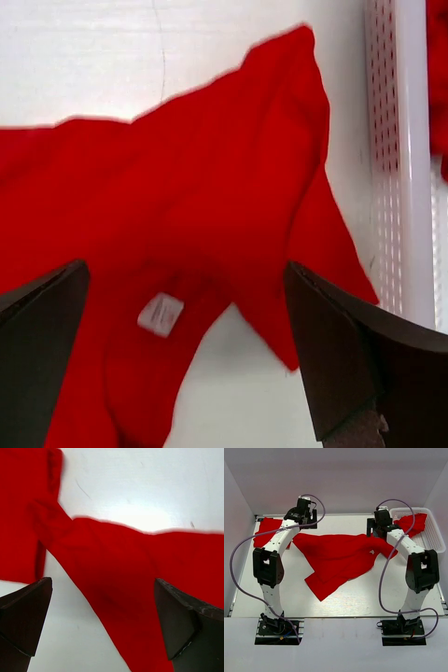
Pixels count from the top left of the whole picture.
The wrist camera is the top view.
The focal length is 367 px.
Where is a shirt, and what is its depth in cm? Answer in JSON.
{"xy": [135, 186], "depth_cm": 25.4}
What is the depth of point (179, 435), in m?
0.28
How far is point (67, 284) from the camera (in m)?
0.13
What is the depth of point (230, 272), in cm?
26.5
